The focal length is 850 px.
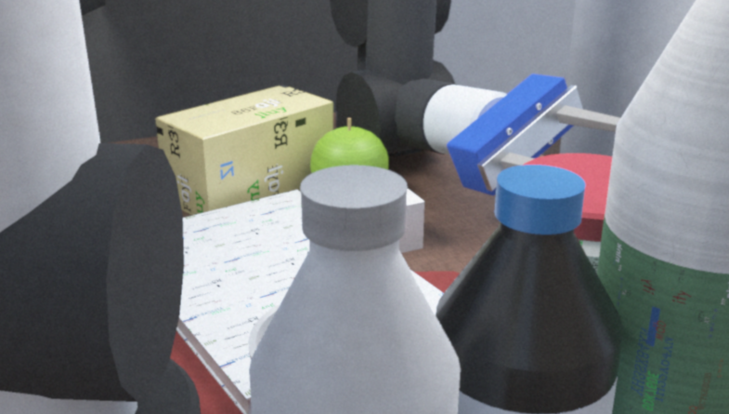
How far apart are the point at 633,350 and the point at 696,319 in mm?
29

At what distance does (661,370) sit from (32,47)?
0.257 meters

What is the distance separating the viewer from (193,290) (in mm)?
548

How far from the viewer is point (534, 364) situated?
0.285 meters

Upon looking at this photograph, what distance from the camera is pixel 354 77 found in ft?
2.434

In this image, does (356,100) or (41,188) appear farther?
(356,100)

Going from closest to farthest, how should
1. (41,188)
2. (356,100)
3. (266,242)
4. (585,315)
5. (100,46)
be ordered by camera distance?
(585,315), (41,188), (266,242), (356,100), (100,46)

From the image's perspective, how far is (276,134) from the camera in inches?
26.94

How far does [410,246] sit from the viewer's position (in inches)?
24.70

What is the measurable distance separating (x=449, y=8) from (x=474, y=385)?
21.39 inches

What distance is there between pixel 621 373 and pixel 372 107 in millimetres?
432

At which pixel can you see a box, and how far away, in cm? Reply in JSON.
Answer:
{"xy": [243, 146], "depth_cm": 66.5}

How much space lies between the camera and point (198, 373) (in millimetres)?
491

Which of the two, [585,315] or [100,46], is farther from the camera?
[100,46]

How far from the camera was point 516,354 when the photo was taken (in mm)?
286

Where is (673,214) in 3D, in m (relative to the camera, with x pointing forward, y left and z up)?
(0.294, -0.107, -0.003)

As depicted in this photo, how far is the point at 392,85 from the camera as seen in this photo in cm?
73.1

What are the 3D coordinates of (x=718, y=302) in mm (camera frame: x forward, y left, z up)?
(299, -124, -34)

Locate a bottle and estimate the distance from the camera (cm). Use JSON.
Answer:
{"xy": [533, 313], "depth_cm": 28.7}
